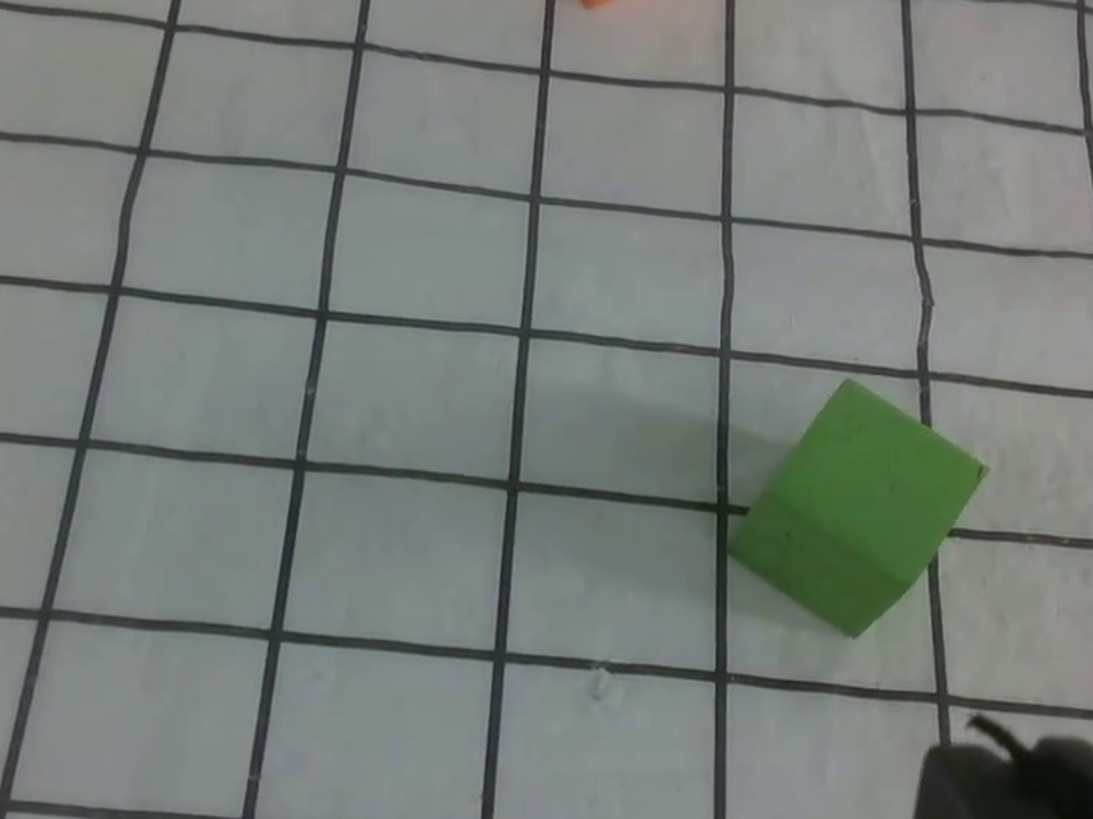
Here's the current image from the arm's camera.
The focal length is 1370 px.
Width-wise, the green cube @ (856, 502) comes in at 35 mm.
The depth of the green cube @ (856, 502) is 275 mm.
